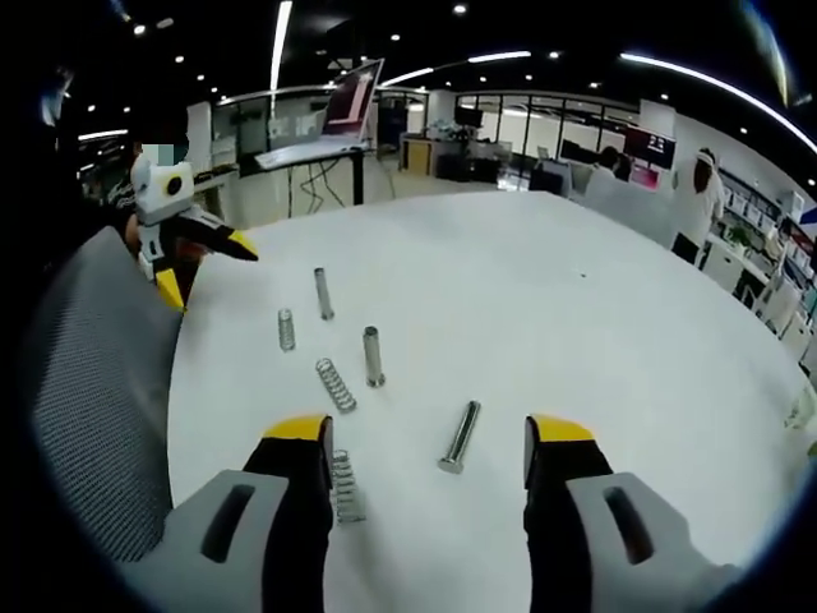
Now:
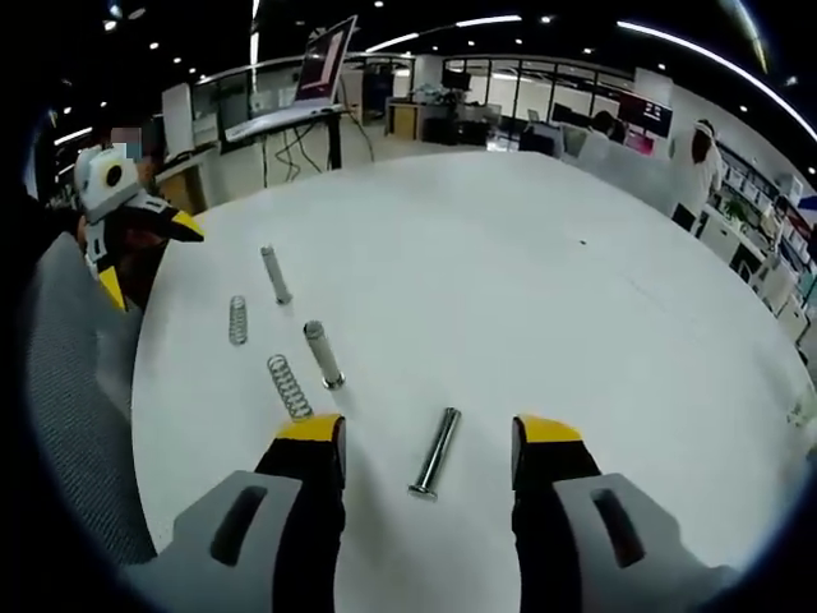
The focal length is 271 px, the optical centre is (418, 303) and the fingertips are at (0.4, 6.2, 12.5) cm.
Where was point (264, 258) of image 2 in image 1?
[317, 277]
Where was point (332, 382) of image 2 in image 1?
[374, 381]
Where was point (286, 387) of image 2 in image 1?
[333, 385]
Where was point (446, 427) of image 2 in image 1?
[470, 415]
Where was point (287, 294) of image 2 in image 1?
[330, 311]
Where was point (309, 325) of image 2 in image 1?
[366, 330]
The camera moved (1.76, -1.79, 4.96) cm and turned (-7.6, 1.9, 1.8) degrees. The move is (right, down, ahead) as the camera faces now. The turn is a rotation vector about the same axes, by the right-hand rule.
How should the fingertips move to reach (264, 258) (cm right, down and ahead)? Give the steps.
Match in image 1: (317, 277)
Lens distortion: too large to triangulate
Estimated depth: about 19.9 cm
Right of the camera: about -12.9 cm
Down from the camera: about -3.7 cm
Offset = (right, down, depth) - fingertips = (-12.9, -3.7, 19.9) - (0.4, 6.2, 12.5) = (-13.3, -9.9, 7.4) cm
Would the fingertips close on that exact spot? no
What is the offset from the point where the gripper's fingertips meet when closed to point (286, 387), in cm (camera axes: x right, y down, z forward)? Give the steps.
Match in image 1: (333, 385)
Lens distortion: too large to triangulate
Estimated depth: about 17.5 cm
Right of the camera: about -9.7 cm
Down from the camera: about 6.2 cm
Offset = (right, down, depth) - fingertips = (-9.7, 6.2, 17.5) - (0.4, 6.2, 12.5) = (-10.1, 0.0, 5.0) cm
Would the fingertips close on that exact spot? no
